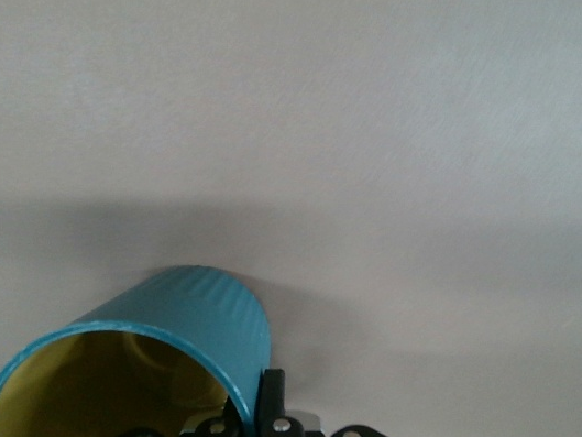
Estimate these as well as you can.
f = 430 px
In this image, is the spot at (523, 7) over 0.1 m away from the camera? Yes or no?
Yes.
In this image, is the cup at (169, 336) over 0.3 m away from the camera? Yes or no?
No.
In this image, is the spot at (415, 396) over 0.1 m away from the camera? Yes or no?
Yes.
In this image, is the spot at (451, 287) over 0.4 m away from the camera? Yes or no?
No.
